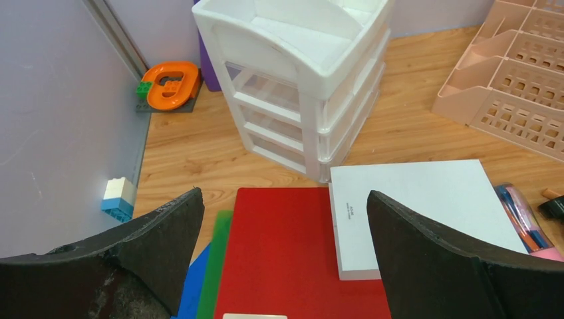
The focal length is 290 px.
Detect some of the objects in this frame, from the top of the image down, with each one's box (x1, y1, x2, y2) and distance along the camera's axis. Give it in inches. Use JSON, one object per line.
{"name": "beige plastic basket", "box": [432, 0, 564, 161], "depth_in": 19.2}
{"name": "white plastic drawer unit", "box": [193, 0, 394, 181], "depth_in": 12.2}
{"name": "purple board", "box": [198, 33, 221, 92], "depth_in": 23.2}
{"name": "orange plastic toy", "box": [142, 62, 201, 111], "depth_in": 23.5}
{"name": "white plastic drawer unit", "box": [249, 62, 385, 183], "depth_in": 18.4}
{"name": "green toy brick", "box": [136, 82, 153, 99], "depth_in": 23.9}
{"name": "white box", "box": [329, 160, 527, 280], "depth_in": 15.3}
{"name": "white and blue block", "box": [101, 177, 137, 222], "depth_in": 19.0}
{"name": "red folder", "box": [214, 188, 391, 319], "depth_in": 15.6}
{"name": "green folder", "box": [196, 211, 233, 319], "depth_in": 15.9}

